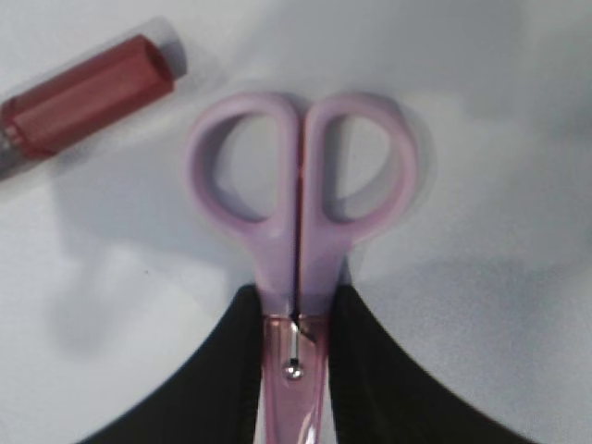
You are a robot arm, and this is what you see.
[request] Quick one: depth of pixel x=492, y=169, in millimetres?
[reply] about 108mm
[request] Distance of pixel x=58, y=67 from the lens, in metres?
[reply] about 0.10m
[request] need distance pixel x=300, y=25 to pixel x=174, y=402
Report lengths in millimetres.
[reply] about 76mm
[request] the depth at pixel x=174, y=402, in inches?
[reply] about 3in
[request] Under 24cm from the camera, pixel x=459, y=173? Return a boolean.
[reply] true
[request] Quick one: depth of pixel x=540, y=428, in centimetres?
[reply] about 14cm
